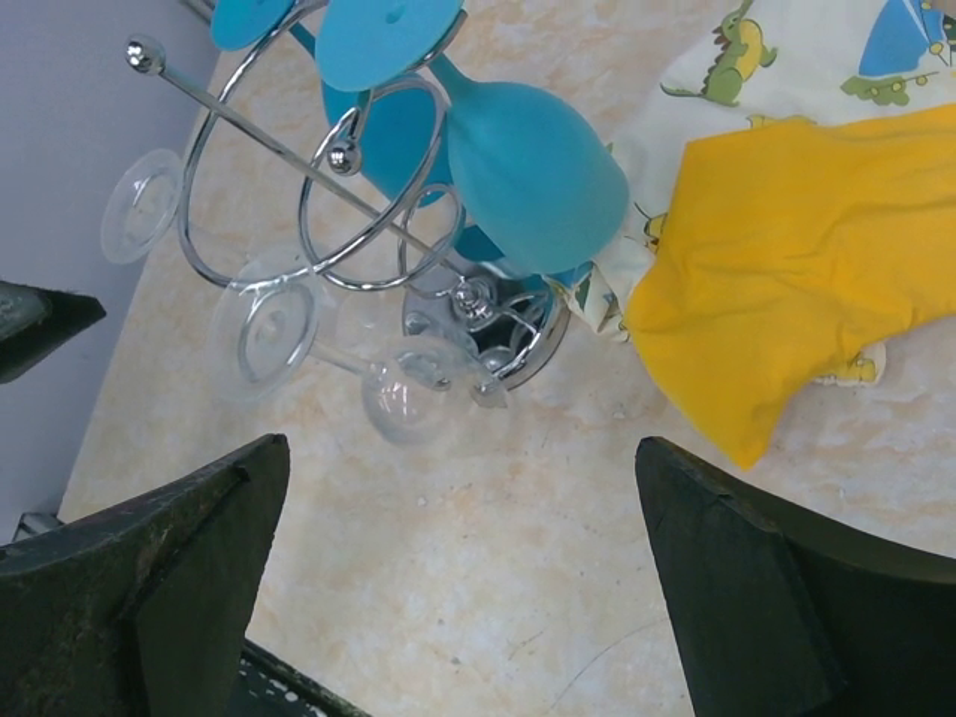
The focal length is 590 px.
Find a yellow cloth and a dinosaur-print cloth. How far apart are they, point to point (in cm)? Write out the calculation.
Yellow cloth: at (808, 250), depth ≈ 34.2 cm
Dinosaur-print cloth: at (814, 60), depth ≈ 35.3 cm
Offset across the image ≈ 11.9 cm
Depth offset = 35.3 - 34.2 = 1.1 cm
Straight-line distance = sqrt(offset across the image^2 + depth offset^2) = sqrt(11.9^2 + 1.1^2) = 12.0 cm
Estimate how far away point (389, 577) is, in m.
0.462
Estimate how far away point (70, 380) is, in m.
0.758
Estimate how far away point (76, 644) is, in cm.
6.8
